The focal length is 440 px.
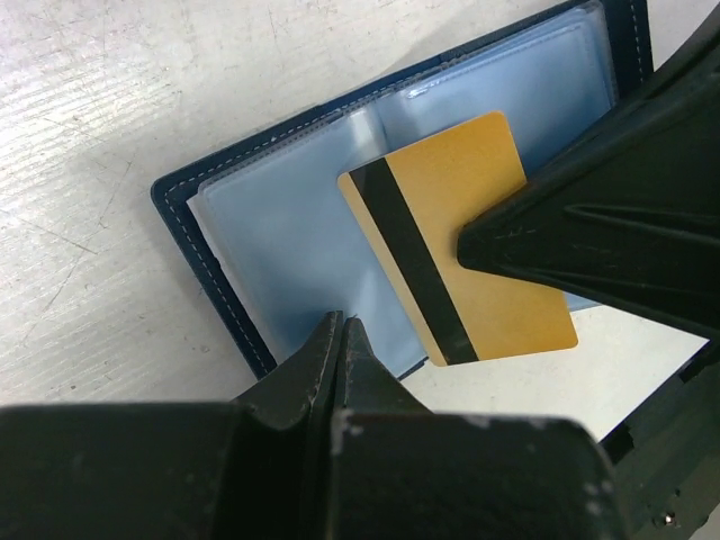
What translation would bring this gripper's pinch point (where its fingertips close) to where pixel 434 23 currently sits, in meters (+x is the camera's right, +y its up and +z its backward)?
(0.031, 0.104, -0.001)

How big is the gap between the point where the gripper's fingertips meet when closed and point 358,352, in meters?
0.043

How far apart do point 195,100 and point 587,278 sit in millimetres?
120

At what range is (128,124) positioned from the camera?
0.384 feet

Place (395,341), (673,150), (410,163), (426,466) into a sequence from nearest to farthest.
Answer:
(426,466), (673,150), (410,163), (395,341)

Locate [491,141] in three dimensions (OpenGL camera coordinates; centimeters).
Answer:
(3.7, 3.7, -12.2)

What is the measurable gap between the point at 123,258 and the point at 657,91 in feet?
0.475

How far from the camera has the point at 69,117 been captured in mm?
111

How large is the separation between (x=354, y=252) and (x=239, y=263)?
3.8cm

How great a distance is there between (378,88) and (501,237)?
0.211ft

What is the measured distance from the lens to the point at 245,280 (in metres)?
0.135

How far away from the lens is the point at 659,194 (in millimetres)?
104

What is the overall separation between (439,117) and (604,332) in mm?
160

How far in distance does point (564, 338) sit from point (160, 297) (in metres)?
0.129

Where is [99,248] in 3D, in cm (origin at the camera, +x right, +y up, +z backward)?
(-7.1, 0.7, -12.0)

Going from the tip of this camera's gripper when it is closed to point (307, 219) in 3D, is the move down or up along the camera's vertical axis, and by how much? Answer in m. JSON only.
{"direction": "up", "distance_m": 0.034}

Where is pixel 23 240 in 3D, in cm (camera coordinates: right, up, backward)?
(-8.6, 0.9, -11.2)

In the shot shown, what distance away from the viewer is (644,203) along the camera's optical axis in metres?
0.107

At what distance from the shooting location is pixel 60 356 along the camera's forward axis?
0.397 feet

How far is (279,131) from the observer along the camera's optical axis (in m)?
0.135

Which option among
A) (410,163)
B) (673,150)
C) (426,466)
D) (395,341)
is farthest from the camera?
(395,341)

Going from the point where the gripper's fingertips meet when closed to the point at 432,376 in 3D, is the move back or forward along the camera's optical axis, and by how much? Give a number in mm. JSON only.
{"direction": "forward", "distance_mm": 34}

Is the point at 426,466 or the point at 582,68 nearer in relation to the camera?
the point at 426,466

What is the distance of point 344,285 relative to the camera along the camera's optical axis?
0.150m

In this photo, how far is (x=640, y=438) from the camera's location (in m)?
0.272

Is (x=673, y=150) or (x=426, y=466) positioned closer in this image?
(x=426, y=466)

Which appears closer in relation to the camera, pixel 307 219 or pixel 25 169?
pixel 25 169
